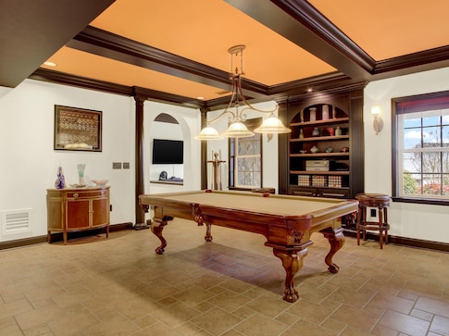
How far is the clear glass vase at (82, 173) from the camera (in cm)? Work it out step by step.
Edges: (81, 163), (81, 185)
Actual size ≈ 37.2 cm
Size in pixels = 185 - 163 = 22 px
Focal length ≈ 290 px
Distance from the camera = focal length × actual size / size in pixels = 290 × 37.2 / 22 = 490.4 cm
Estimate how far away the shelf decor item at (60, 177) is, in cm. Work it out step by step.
Edges: (60, 166), (60, 189)
Actual size ≈ 36.8 cm
Size in pixels = 189 - 166 = 23 px
Distance from the camera = focal length × actual size / size in pixels = 290 × 36.8 / 23 = 464.0 cm
